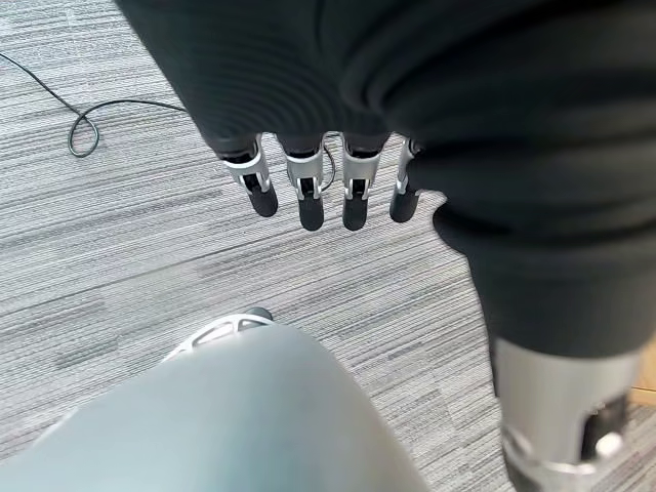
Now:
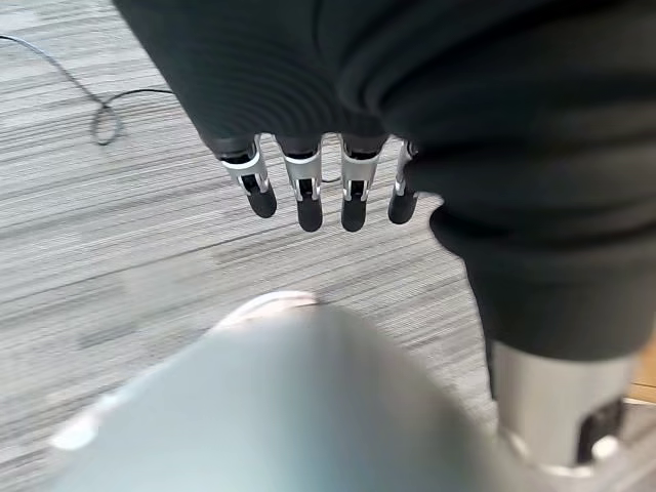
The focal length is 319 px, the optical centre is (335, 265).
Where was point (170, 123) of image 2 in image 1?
[151, 134]
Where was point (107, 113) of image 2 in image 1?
[84, 124]
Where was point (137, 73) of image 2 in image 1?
[117, 83]
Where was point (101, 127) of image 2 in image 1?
[79, 139]
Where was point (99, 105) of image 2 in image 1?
[77, 116]
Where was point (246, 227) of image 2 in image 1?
[230, 239]
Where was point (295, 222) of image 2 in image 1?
[283, 233]
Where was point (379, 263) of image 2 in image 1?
[364, 274]
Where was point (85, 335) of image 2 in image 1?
[63, 355]
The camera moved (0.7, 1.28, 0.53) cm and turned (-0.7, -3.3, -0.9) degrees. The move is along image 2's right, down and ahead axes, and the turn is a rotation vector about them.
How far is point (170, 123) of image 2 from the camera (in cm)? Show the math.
Same point in image 1: (151, 134)
Lens distortion: small
Corrected for the turn = (151, 134) rotated by (0.7, 3.3, 0.9) degrees = (176, 131)
Shift in y = 131 - 123 = 8 px, too small to triangulate
Depth ≈ 56.3 cm
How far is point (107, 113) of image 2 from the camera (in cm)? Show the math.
Same point in image 1: (84, 124)
Lens distortion: small
Corrected for the turn = (84, 124) rotated by (0.7, 3.3, 0.9) degrees = (113, 122)
Shift in y = 122 - 113 = 9 px, too small to triangulate
Depth ≈ 54.1 cm
